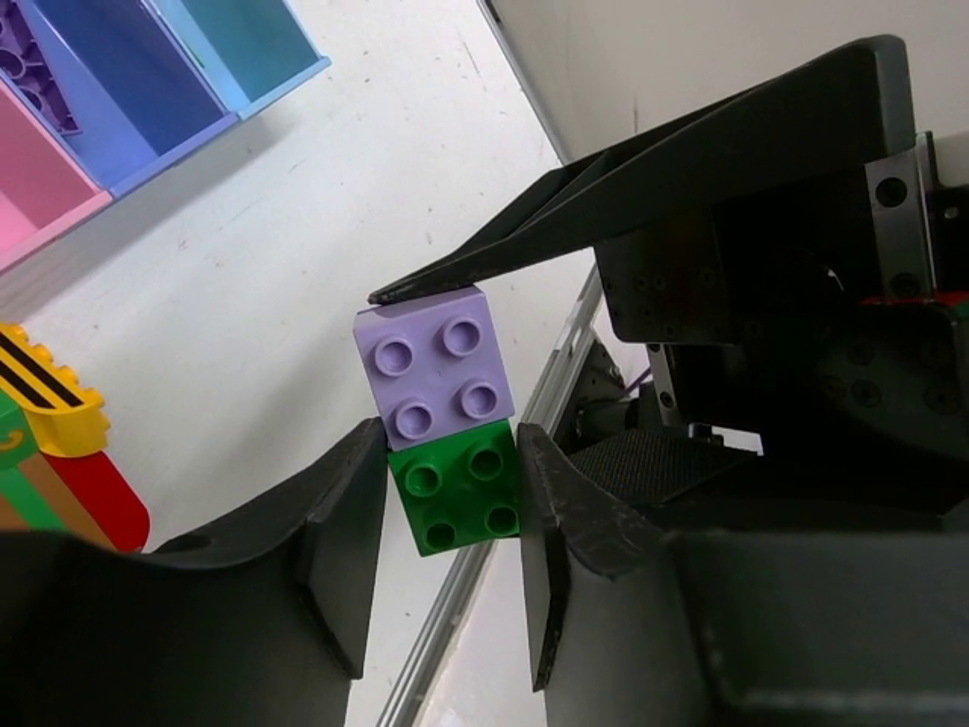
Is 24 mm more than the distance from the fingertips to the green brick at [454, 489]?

Yes.

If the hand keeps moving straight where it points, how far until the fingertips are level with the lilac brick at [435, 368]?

0.3 in.

